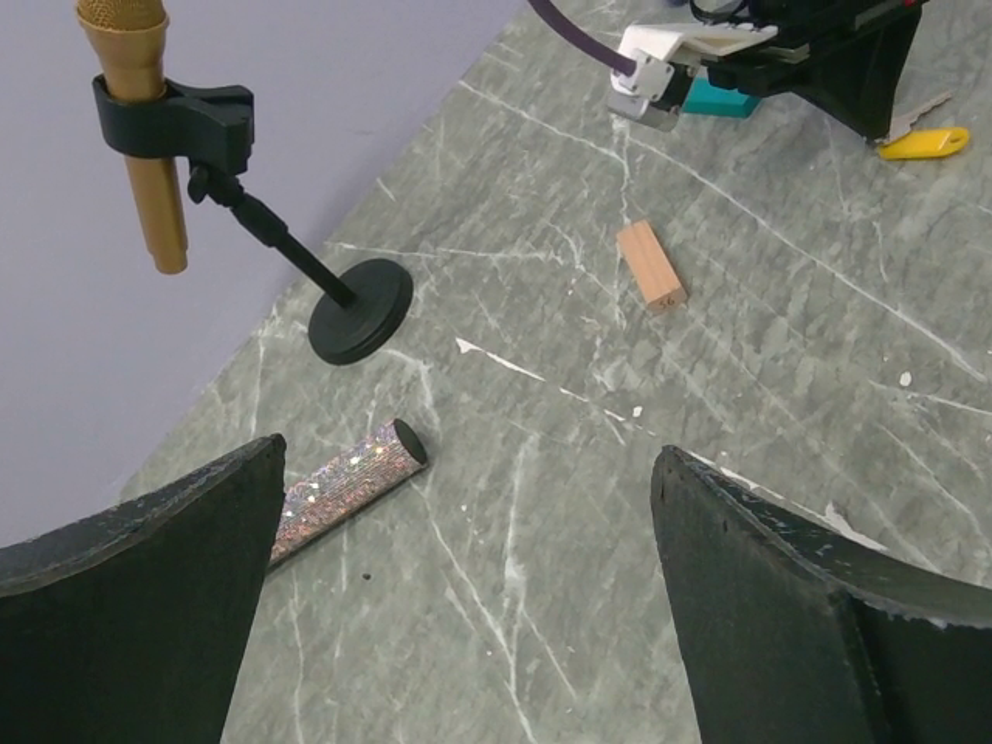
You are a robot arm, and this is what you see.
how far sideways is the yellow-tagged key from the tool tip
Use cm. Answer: 26.0 centimeters right.
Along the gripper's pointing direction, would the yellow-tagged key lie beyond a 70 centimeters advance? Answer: No.
